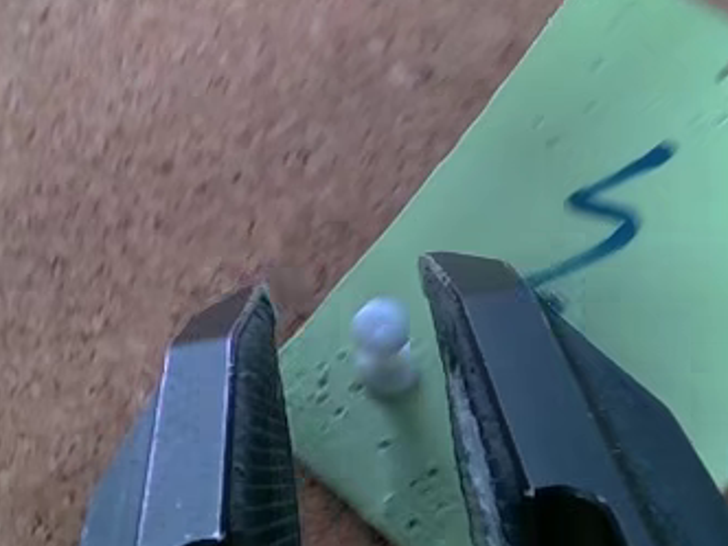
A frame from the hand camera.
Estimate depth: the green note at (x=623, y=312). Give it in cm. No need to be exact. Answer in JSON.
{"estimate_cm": 12}
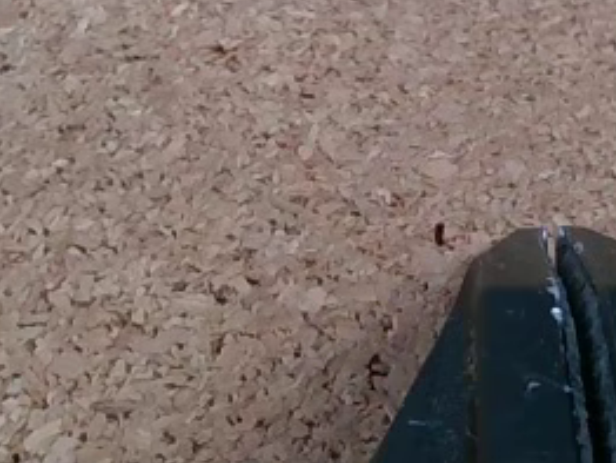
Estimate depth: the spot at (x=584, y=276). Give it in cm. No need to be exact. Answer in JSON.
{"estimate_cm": 9}
